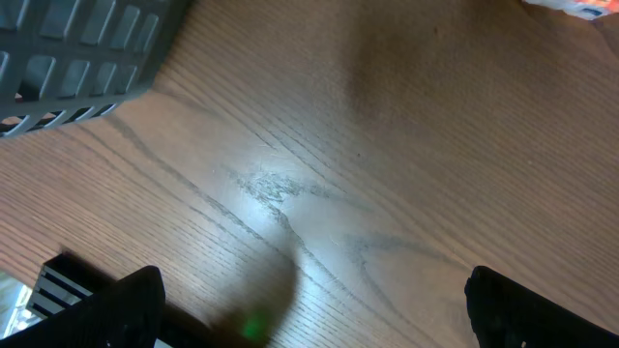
Lateral shift needed to align the end effector with the grey basket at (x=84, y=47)? [m] 0.115 m left.
Along the line the hand is pointing, how far ahead of the fingertips does the grey basket lie? [m] 0.099 m.
